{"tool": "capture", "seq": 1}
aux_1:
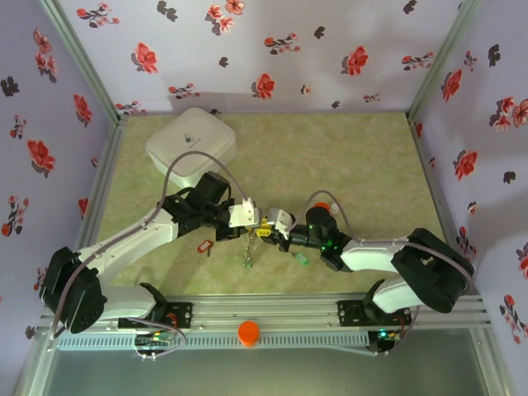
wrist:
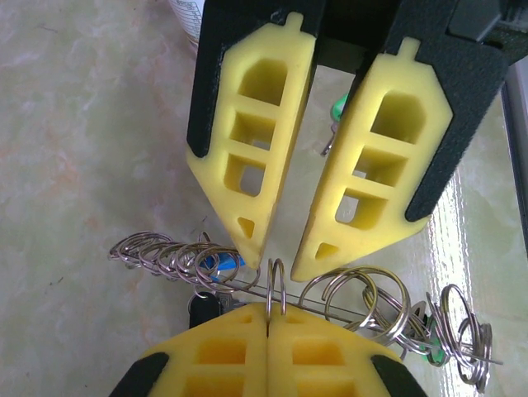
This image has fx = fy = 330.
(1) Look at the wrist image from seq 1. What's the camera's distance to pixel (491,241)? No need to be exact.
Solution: 212 millimeters
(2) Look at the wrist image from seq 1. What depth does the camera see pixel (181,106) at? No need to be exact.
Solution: 275 millimeters
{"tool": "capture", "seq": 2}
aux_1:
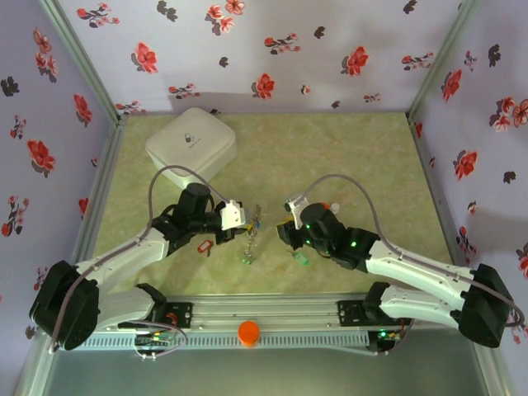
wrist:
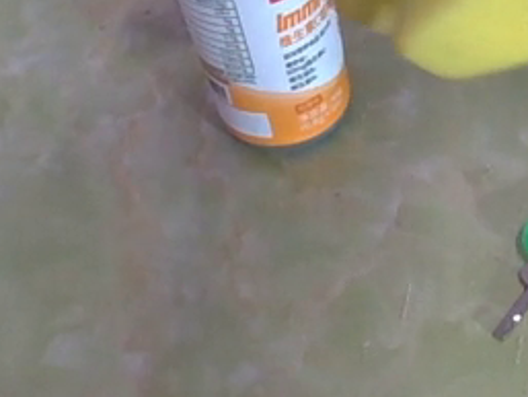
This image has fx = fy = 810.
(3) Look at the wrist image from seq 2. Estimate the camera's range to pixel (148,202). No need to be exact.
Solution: 314 millimeters
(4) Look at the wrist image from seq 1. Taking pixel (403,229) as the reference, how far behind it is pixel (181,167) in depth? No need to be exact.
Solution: 180 millimeters
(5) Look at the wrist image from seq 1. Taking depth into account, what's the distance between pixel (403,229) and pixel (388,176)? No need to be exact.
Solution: 14 millimeters
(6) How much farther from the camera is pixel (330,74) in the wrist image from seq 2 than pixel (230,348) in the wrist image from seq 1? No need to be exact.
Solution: 221 millimeters
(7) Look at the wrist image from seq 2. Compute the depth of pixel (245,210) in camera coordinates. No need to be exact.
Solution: 301 millimeters
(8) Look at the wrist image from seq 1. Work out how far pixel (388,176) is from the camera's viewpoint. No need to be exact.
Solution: 82 millimeters
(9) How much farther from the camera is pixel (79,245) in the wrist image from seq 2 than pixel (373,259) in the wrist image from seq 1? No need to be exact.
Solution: 87 millimeters
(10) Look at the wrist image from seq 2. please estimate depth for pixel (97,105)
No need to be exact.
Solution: 353 millimeters
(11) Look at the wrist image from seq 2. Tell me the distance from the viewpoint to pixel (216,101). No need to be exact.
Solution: 308 millimeters
